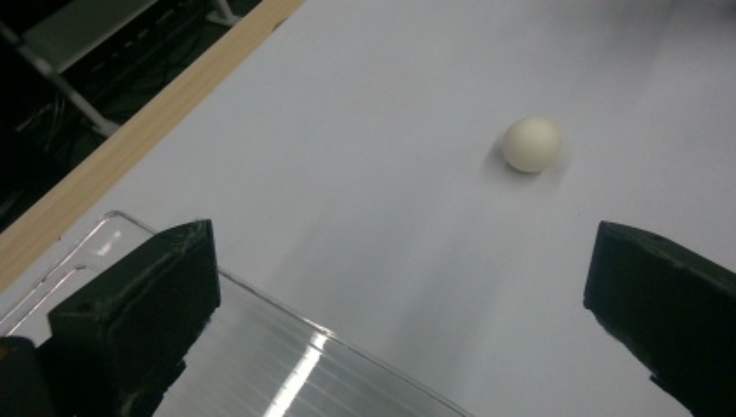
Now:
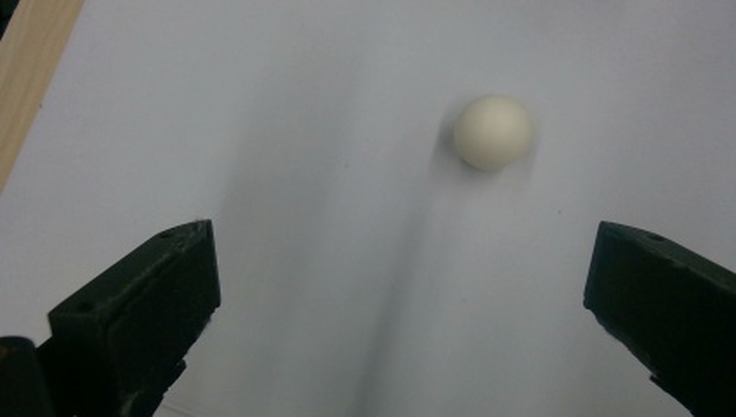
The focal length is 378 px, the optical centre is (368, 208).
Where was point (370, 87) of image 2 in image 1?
[446, 115]
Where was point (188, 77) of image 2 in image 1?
[317, 90]
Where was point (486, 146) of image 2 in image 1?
[526, 147]
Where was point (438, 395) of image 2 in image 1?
[452, 333]
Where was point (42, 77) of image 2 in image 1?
[214, 80]
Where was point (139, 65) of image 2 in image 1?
[286, 79]
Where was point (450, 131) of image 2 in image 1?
[500, 145]
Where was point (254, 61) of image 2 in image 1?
[366, 88]
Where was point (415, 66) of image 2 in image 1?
[482, 108]
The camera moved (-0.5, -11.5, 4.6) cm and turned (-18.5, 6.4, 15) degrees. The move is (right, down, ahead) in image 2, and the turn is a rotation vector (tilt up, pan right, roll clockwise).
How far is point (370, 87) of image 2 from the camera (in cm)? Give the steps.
Same point in image 1: (446, 115)
Lens distortion: small
Corrected for the turn = (446, 115) rotated by (18.5, -6.4, -15) degrees = (364, -42)
Shift in y = -42 - 87 = -129 px
Pixels from centre = -42 - 208 = -250 px
Depth = (focal length · move down - pixels from centre · move ahead) / shift = (378 · (-11.5) - (-250) · 4.6) / (-129) = (-4347 - (-1150)) / (-129) = -3197 / (-129) = 24.8 cm
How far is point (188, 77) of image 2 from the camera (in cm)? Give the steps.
Same point in image 1: (317, 90)
Lens distortion: small
Corrected for the turn = (317, 90) rotated by (18.5, -6.4, -15) degrees = (207, -41)
Shift in y = -41 - 77 = -118 px
Pixels from centre = -41 - 208 = -249 px
Depth = (focal length · move down - pixels from centre · move ahead) / shift = (378 · (-11.5) - (-249) · 4.6) / (-118) = (-4347 - (-1145.4)) / (-118) = -3201.6 / (-118) = 27.1 cm
